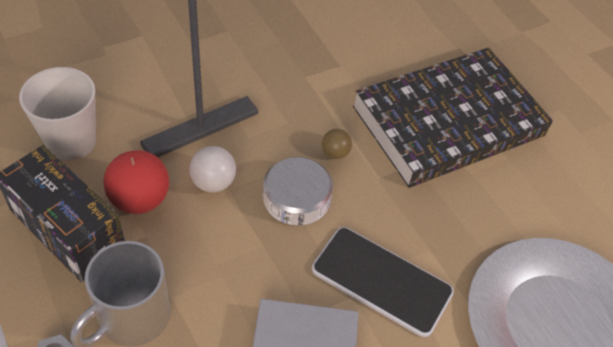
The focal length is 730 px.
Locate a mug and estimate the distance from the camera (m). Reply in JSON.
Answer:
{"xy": [125, 286], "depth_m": 0.827}

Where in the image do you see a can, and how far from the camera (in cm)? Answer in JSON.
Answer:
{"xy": [297, 191], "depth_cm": 88.4}

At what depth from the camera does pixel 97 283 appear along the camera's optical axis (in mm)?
778

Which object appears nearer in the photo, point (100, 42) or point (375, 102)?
point (375, 102)

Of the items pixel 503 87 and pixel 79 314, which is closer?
pixel 79 314

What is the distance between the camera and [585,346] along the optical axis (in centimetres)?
82.3

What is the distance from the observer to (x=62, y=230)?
0.785 metres

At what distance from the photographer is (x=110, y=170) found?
85.0 centimetres

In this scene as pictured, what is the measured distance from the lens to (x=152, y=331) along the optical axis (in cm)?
78.0

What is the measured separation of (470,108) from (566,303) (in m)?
0.287

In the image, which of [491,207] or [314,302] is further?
[491,207]

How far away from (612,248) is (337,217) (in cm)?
34.3

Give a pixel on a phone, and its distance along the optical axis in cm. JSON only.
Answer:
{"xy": [383, 281], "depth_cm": 85.0}

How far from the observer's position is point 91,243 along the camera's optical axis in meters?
0.796

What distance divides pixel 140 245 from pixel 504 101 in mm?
532

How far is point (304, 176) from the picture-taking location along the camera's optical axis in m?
0.899

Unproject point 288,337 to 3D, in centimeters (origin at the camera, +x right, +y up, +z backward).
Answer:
(-1.9, -17.5, -78.1)

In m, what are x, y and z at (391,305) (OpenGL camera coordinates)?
(0.096, -0.150, -0.832)

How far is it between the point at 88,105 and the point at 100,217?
149 millimetres

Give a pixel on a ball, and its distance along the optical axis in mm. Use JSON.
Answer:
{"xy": [212, 169], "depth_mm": 875}

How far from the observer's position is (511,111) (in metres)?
0.991
